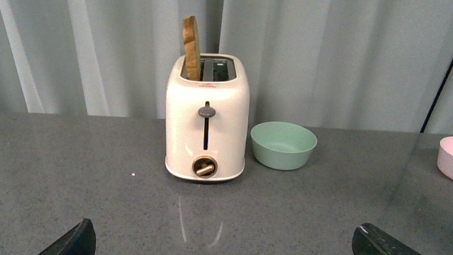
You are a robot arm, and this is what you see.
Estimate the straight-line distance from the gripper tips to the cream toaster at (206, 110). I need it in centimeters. 35.7cm
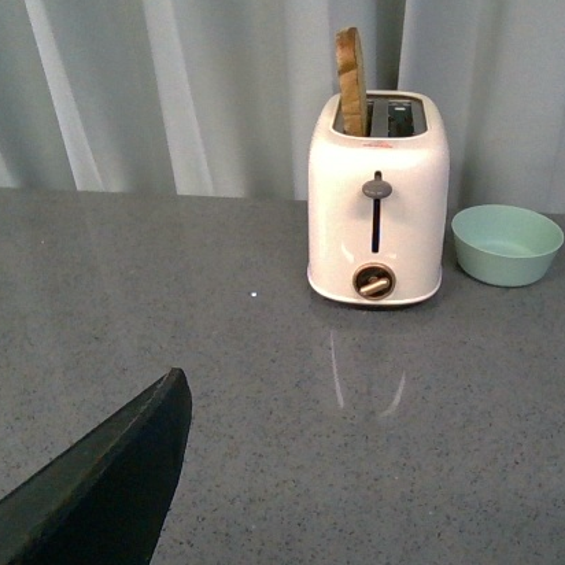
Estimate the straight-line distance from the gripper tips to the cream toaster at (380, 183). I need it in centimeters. 35.7cm
